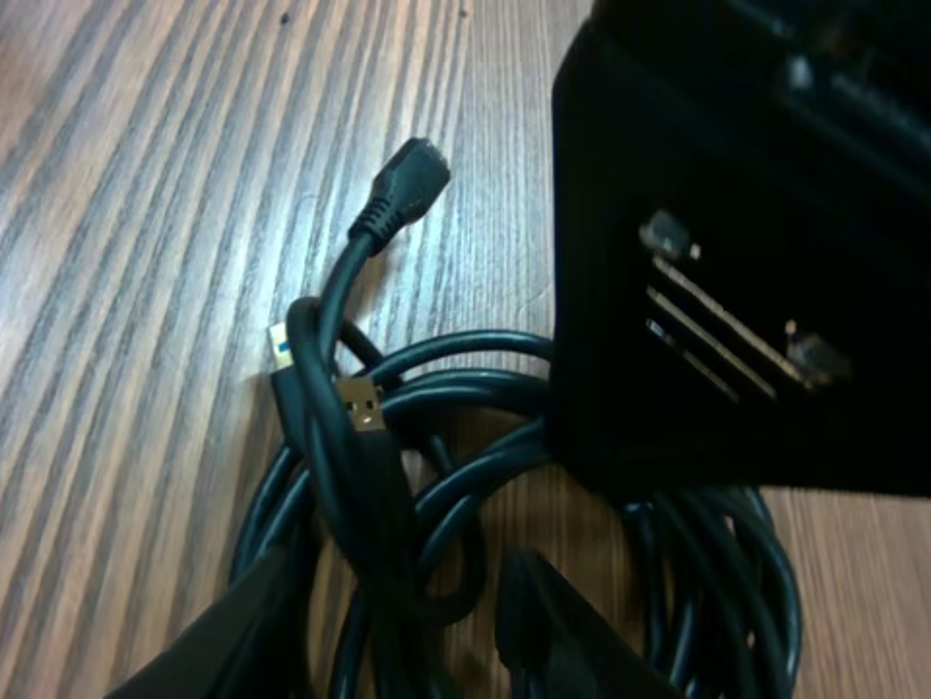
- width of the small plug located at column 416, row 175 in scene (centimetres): 1.5
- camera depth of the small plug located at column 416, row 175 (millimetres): 157
